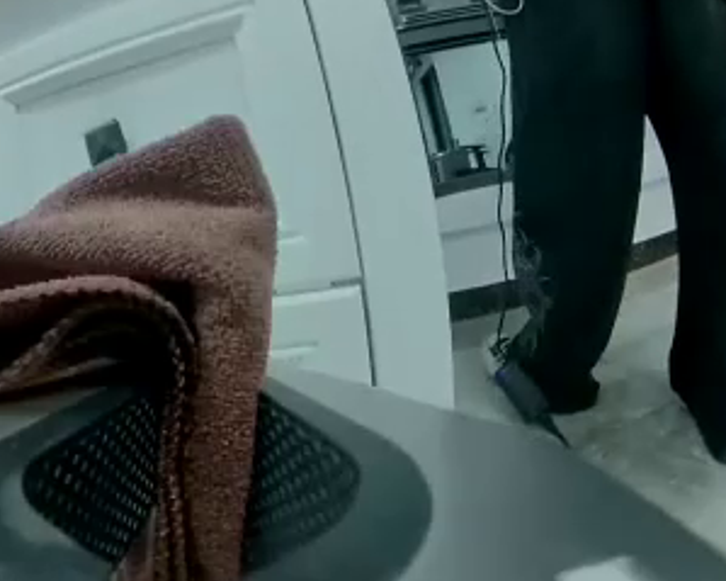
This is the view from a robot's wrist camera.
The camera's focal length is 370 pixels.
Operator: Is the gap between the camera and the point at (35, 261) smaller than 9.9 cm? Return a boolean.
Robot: True
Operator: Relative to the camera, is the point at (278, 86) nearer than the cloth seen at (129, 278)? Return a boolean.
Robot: False
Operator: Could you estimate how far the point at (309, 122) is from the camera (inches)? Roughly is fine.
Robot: Approximately 8 in
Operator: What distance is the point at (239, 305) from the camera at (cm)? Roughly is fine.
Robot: Approximately 8 cm
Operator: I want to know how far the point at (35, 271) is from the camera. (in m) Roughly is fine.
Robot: Approximately 0.06 m
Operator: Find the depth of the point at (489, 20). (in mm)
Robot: Approximately 1320 mm
